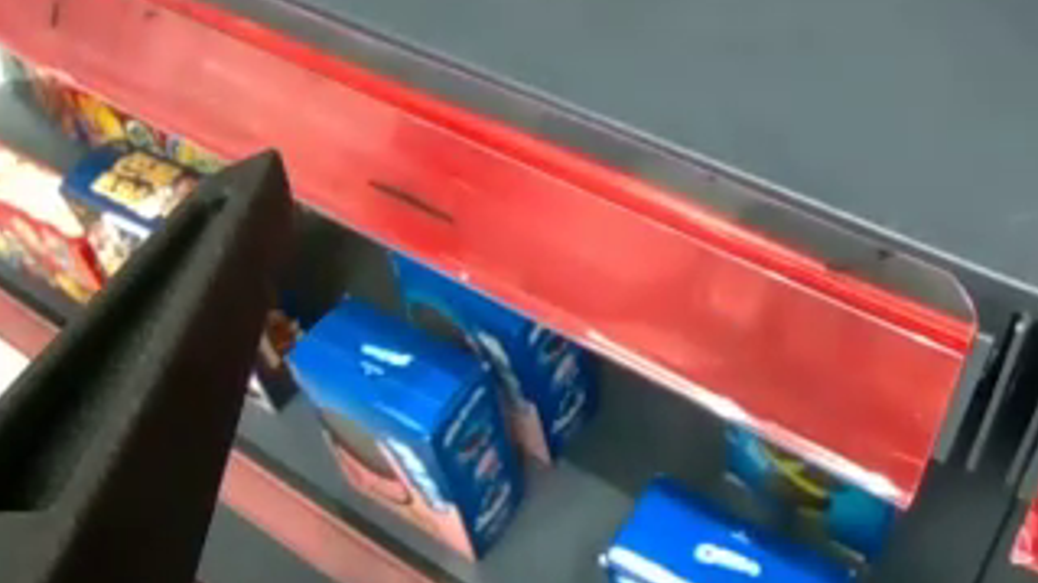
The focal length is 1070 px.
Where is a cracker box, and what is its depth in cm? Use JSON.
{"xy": [398, 389], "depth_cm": 52.2}
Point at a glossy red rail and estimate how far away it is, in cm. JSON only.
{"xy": [782, 340], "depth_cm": 21.2}
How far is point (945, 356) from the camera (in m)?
0.192
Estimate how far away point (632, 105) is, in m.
0.230
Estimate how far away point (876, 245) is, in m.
0.198
